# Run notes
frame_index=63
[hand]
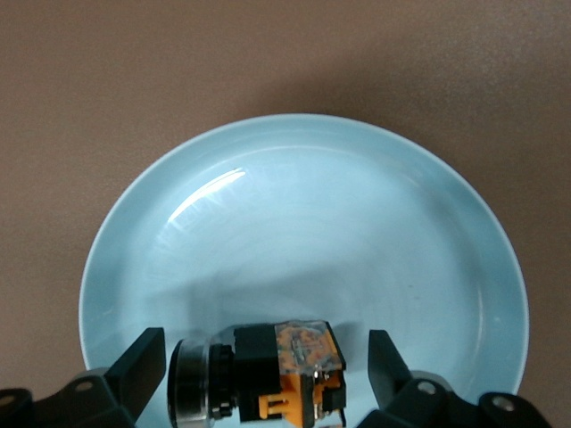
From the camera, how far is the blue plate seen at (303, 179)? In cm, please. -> 14.3 centimeters
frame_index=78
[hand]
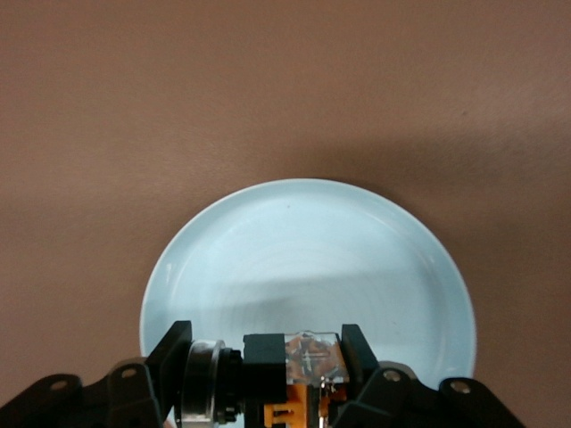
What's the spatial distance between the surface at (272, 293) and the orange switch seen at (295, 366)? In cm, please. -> 7.1 centimeters
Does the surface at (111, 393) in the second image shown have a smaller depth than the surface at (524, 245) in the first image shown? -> yes
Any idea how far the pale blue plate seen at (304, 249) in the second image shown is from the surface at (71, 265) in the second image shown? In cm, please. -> 14.6 centimeters
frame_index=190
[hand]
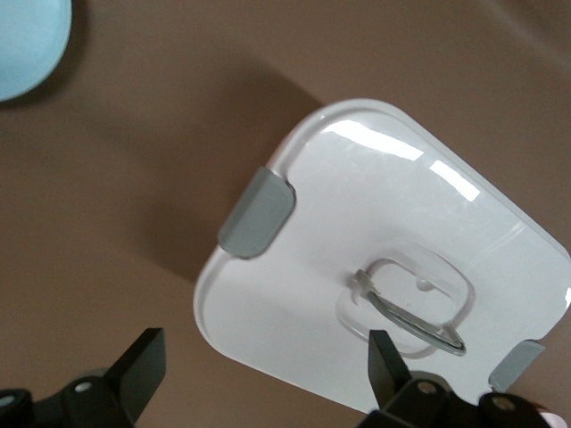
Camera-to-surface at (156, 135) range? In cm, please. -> 35.9 centimeters
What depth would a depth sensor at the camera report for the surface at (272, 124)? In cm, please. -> 37.8 centimeters
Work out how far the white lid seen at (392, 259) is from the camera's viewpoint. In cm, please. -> 27.9 centimeters
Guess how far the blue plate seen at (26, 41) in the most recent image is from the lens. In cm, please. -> 30.7 centimeters
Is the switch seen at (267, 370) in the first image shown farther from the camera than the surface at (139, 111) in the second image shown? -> no
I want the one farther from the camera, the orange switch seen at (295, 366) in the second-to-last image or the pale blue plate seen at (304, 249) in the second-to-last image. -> the pale blue plate
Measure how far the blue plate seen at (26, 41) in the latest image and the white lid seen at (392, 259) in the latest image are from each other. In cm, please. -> 37.3 centimeters
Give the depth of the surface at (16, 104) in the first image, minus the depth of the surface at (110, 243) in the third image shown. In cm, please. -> -23.7 centimeters
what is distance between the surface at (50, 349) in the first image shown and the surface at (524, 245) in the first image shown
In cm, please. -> 23.2 centimeters
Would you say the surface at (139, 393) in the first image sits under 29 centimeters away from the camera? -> yes
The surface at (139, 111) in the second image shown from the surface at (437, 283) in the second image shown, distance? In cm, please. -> 19.5 centimeters
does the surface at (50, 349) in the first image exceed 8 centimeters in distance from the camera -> yes
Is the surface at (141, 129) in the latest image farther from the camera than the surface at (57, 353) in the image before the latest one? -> yes
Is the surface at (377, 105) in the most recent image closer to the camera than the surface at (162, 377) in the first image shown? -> no
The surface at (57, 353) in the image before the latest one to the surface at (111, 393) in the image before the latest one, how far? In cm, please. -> 16.1 centimeters
